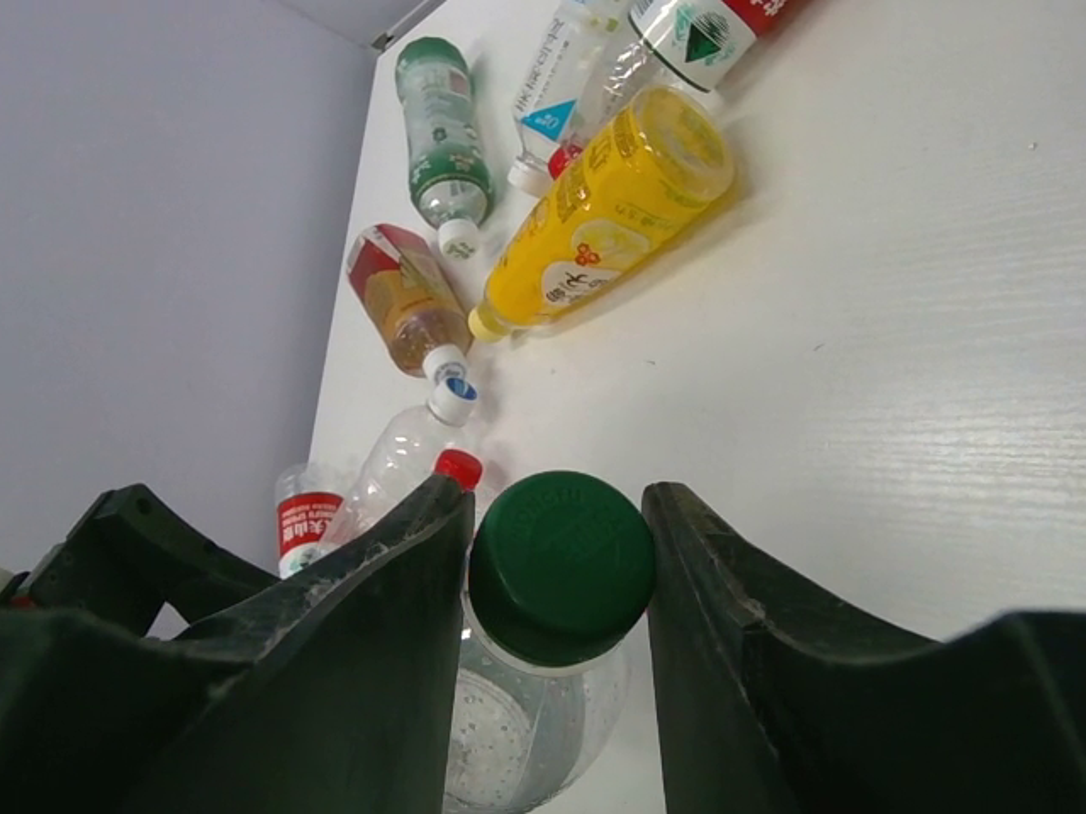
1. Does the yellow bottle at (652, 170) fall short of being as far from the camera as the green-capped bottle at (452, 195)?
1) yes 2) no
1) yes
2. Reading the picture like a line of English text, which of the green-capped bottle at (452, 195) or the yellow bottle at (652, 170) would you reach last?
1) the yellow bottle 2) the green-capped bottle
1) the yellow bottle
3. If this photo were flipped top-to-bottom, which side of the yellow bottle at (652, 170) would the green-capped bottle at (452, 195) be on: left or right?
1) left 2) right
1) left
